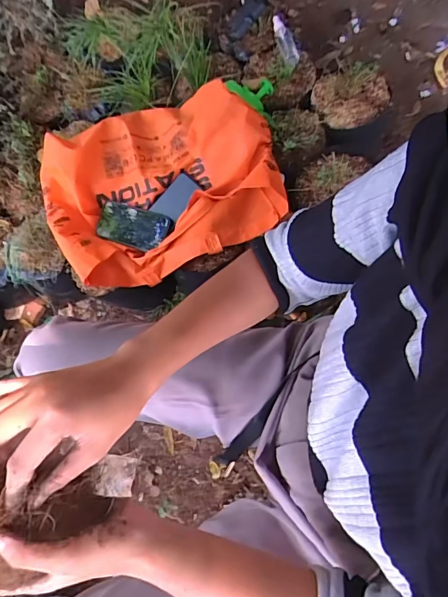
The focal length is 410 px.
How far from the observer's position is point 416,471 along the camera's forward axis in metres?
0.23

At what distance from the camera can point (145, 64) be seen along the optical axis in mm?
898

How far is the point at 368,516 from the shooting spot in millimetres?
294

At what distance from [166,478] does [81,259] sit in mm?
447

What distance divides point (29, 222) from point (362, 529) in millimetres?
812

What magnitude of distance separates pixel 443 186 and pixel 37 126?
1009 millimetres

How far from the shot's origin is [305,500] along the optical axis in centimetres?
44.1

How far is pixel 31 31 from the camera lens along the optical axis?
953 mm

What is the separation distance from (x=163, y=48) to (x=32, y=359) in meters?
0.73

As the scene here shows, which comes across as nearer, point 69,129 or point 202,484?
point 202,484

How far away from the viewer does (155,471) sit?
0.81 m

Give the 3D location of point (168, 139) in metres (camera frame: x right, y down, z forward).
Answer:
(-0.107, -0.306, 0.798)

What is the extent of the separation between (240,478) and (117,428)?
1.720ft

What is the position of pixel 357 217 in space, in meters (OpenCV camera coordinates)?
(0.102, -0.062, 0.317)

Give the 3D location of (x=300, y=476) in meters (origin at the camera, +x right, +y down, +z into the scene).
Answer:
(0.082, 0.192, 0.448)

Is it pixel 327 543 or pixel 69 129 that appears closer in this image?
pixel 327 543

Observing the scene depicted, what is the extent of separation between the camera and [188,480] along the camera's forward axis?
792 millimetres

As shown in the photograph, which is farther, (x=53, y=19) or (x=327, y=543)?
(x=53, y=19)

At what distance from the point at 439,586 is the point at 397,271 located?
0.18 m

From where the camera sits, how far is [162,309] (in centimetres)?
90.8

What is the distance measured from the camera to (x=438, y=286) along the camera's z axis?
0.24m

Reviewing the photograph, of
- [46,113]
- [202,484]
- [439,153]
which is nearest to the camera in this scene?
[439,153]

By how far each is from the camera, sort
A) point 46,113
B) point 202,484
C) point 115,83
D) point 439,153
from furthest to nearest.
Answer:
point 46,113 → point 115,83 → point 202,484 → point 439,153
